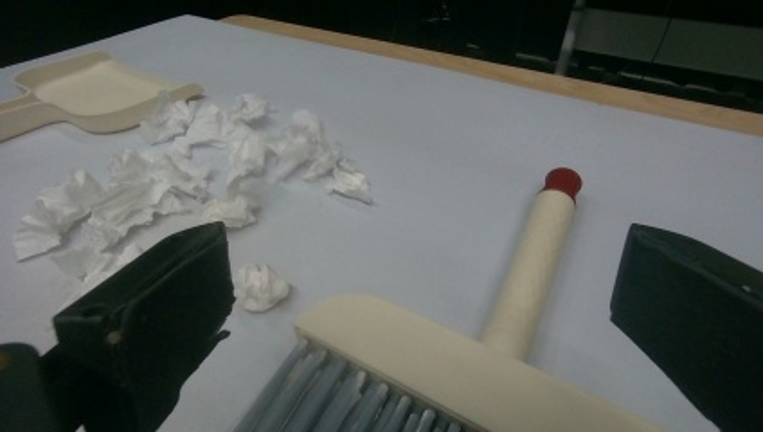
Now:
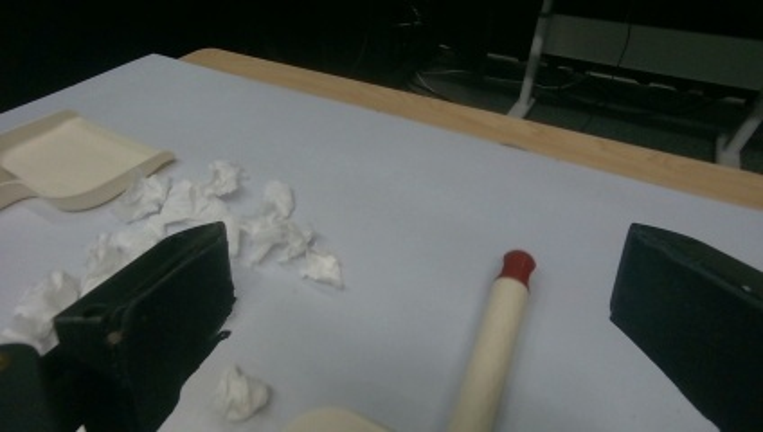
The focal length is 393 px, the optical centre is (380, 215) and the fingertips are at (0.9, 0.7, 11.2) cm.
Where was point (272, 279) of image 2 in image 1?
[297, 194]
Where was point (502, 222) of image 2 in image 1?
[543, 152]
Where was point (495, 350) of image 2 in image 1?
[540, 253]
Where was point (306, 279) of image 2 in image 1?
[333, 194]
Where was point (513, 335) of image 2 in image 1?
[560, 239]
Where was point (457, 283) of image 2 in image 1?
[495, 201]
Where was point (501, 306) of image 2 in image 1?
[545, 213]
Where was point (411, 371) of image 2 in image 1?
[445, 275]
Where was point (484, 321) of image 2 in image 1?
[527, 227]
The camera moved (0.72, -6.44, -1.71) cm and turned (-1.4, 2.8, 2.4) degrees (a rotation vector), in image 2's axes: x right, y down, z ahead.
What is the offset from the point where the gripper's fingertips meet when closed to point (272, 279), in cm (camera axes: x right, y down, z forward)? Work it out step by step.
Match in image 1: (297, 194)
Lens distortion: small
With the camera's turn undone = (297, 194) rotated by (1.4, -2.8, -2.4) degrees = (276, 188)
Parallax in y = 188 − 279 = -91 px
Pixels from centre = 188 − 215 = -27 px
Depth = (focal length × move down − pixels from centre × move ahead) / parallax = (393 × (-6.44) − (-27) × (-1.71)) / (-91) = (-2530.92 − 46.17) / (-91) = -2577.09 / (-91) = 28.3 cm
Right of the camera = (x − centre x) × depth / focal length = (272 − 380) × 28.3 / 393 = -7.8 cm
Down from the camera = (y − centre y) × depth / focal length = (279 − 215) × 28.3 / 393 = 4.6 cm
From the fingertips = (right, down, depth) − fingertips = (-7.8, 4.6, 28.3) − (0.9, 0.7, 11.2) = (-8.7, 3.9, 17.1) cm
If I closed now, would that point be between the fingertips? no
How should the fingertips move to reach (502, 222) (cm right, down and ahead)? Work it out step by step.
Match in image 1: (543, 152)
Lens distortion: small
With the camera's turn undone = (543, 152) rotated by (1.4, -2.8, -2.4) degrees = (519, 137)
Parallax in y = 137 − 222 = -85 px
Pixels from centre = 137 − 215 = -78 px
Depth = (focal length × move down − pixels from centre × move ahead) / parallax = (393 × (-6.44) − (-78) × (-1.71)) / (-85) = (-2530.92 − 133.38) / (-85) = -2664.3 / (-85) = 31.3 cm
Right of the camera = (x − centre x) × depth / focal length = (502 − 380) × 31.3 / 393 = 9.7 cm
Down from the camera = (y − centre y) × depth / focal length = (222 − 215) × 31.3 / 393 = 0.6 cm
From the fingertips = (right, down, depth) − fingertips = (9.7, 0.6, 31.3) − (0.9, 0.7, 11.2) = (8.8, -0.1, 20.1) cm
If I closed now, would that point be between the fingertips? no
